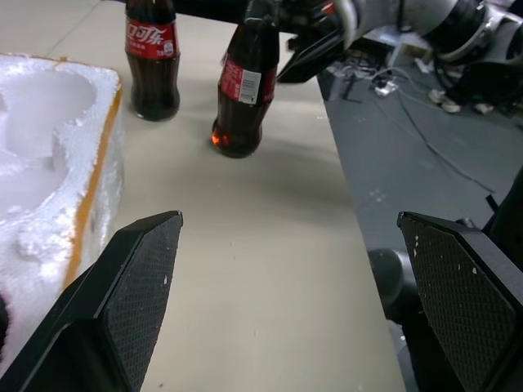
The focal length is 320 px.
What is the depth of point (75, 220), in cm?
15.4
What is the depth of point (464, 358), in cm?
7.1
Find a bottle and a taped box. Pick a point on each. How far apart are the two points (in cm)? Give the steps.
Bottle: at (151, 41), depth ~ 31.3 cm
Taped box: at (55, 242), depth ~ 14.4 cm
Difference across the image ~ 17.5 cm
Depth difference = 31.3 - 14.4 = 16.9 cm
Total distance = sqrt(difference across the image**2 + depth difference**2) = sqrt(17.5**2 + 16.9**2) = 24.3 cm
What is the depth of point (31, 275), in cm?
13.4
